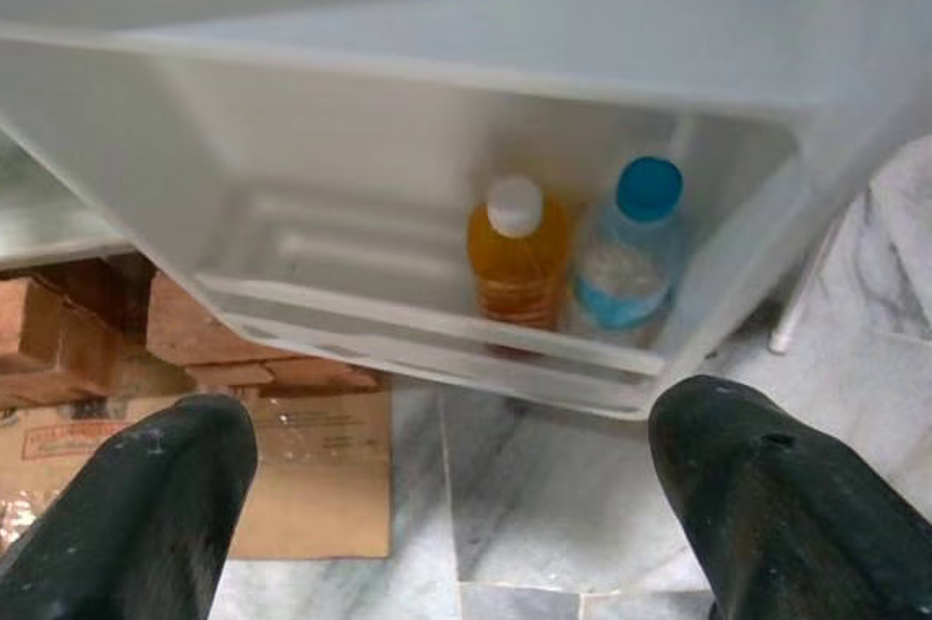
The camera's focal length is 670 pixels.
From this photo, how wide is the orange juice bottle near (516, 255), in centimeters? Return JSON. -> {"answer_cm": 6.4}
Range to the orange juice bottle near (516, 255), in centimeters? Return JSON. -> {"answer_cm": 41.4}
